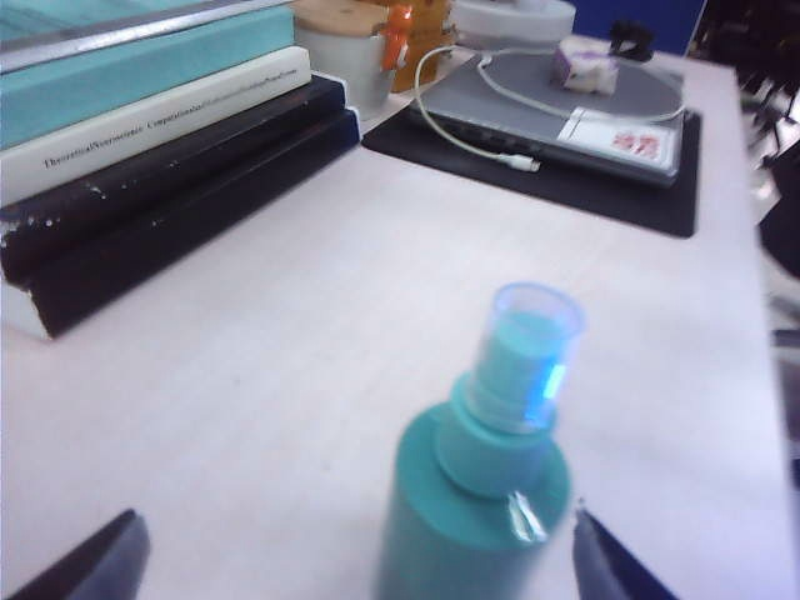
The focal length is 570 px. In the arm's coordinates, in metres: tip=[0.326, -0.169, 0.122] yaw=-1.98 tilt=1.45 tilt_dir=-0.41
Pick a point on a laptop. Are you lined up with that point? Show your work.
Laptop: at (623, 149)
Going straight down, the gripper lands: below the picture
Error right in the picture ≈ 0.171 m
Error up in the picture ≈ 0.370 m
Picture right, in the arm's axes = (cos(yaw), sin(yaw)) = (cos(-1.98), sin(-1.98)) = (-0.398, -0.917)
Picture up, in the arm's axes = (-sin(yaw), cos(yaw)) = (0.917, -0.398)
Move = error right · picture right + error up · picture up = 0.171 · (-0.398, -0.917) + 0.370 · (0.917, -0.398) = (0.271, -0.304) m
Goal = tip + move = (0.326, -0.169) + (0.271, -0.304) = (0.597, -0.473) m
Length of the move = √(0.271² + (-0.304)²) = 0.407 m
Lined up (within 0.02 m)? 0.407 ≥ 0.02, so no
